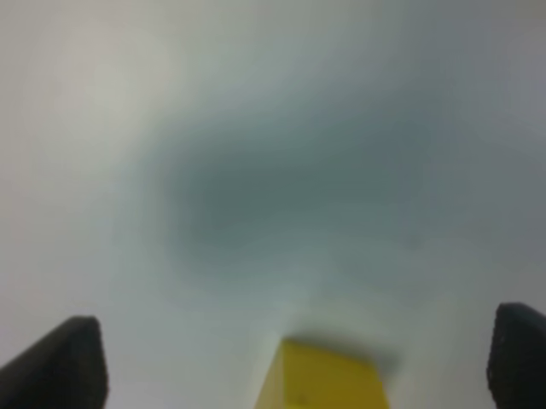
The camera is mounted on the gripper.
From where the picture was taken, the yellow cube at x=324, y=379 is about 19.8 cm away.
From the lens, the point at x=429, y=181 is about 18.4 cm away.
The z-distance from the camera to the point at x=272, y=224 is 18.6 cm.
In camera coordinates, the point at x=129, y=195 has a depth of 17.9 cm.
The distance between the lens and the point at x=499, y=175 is 18.5 cm.
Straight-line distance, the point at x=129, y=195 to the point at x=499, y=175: 13.0 cm.
